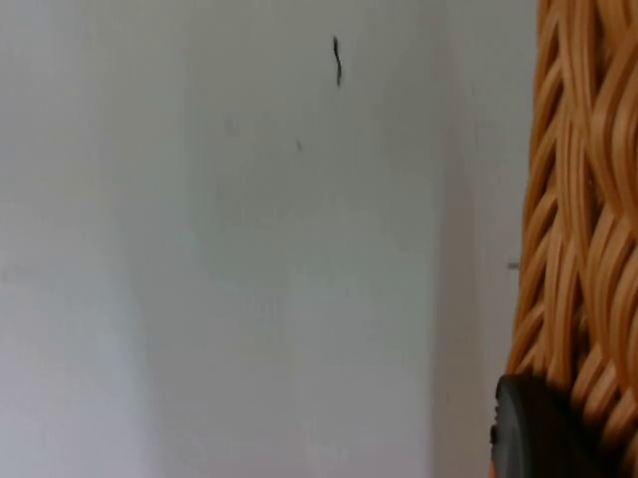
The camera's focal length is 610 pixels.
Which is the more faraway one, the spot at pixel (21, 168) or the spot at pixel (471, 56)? the spot at pixel (471, 56)
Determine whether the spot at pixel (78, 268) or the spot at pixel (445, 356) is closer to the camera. the spot at pixel (78, 268)
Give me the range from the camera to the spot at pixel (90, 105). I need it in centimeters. 17 centimetres
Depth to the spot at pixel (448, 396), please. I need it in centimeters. 23 centimetres
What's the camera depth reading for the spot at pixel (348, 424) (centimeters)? 22 centimetres
